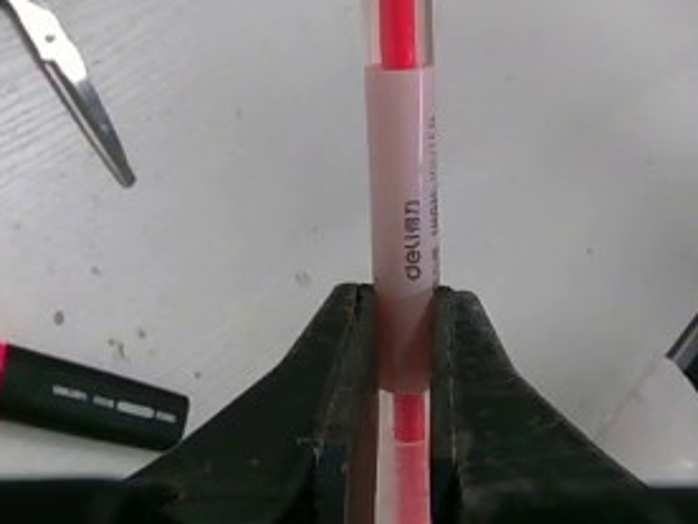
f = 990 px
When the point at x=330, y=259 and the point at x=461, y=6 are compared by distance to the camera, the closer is the point at x=330, y=259.
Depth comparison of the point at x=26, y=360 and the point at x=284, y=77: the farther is the point at x=284, y=77.
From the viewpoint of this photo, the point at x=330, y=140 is 48.7 centimetres away.
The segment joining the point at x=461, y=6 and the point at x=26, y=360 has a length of 31.6 centimetres.
